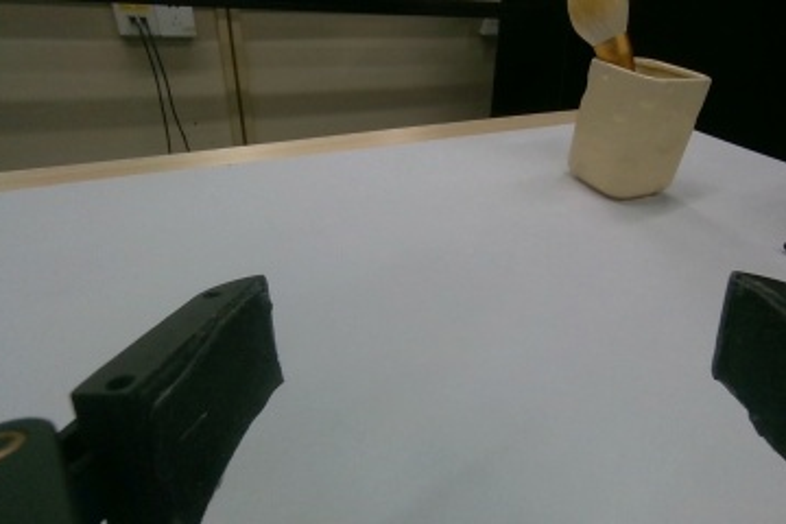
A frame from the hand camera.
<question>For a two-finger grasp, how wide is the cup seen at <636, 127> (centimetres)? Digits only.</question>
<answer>9.9</answer>
